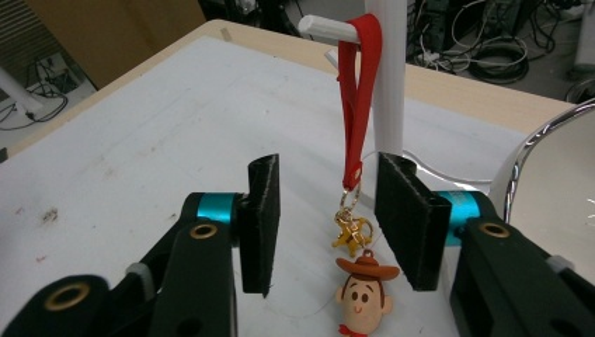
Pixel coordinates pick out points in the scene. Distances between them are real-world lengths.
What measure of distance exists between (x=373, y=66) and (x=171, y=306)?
142 mm

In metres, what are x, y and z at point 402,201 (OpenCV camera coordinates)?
(0.030, 0.010, 0.087)

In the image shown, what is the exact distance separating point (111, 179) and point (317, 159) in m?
0.238

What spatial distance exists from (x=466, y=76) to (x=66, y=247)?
4.590ft

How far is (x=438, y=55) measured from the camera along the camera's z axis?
1364mm

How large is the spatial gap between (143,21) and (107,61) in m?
0.304

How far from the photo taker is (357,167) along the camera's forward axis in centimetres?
19.3

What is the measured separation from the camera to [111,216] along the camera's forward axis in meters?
0.306

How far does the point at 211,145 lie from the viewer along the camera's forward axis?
1.125 feet

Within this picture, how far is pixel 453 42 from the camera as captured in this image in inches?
55.02

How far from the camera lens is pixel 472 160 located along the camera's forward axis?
0.252 metres

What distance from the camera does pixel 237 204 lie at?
79 mm

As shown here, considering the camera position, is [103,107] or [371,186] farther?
[103,107]

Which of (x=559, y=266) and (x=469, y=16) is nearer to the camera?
(x=559, y=266)

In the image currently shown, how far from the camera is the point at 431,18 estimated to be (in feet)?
4.432

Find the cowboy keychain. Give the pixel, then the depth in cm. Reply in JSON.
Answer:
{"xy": [364, 292], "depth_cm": 18.3}

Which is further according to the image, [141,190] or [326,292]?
[141,190]

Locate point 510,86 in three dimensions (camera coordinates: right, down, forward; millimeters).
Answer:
(821, -315, 1167)
